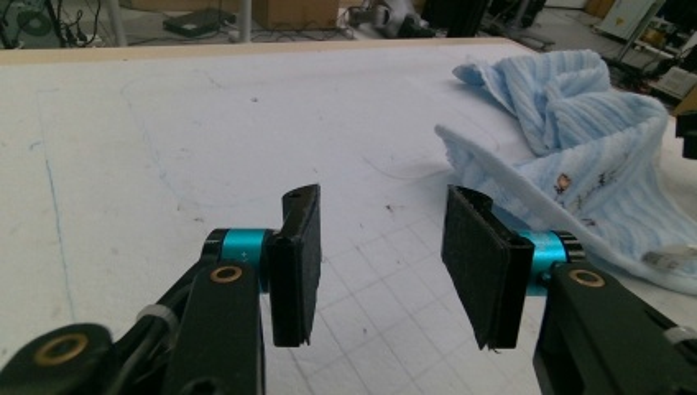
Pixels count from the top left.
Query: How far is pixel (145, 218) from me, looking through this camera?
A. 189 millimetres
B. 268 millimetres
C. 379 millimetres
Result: A. 189 millimetres
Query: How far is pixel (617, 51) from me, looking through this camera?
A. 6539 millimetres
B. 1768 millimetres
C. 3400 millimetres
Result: C. 3400 millimetres
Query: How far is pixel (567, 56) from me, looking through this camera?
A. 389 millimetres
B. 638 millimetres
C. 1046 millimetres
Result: A. 389 millimetres
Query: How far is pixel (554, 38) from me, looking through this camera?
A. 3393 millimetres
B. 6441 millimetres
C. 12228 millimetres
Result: A. 3393 millimetres
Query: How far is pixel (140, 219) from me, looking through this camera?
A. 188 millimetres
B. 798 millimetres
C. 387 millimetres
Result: A. 188 millimetres
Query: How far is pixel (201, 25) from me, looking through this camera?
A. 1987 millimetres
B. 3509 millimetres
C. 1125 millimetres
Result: A. 1987 millimetres
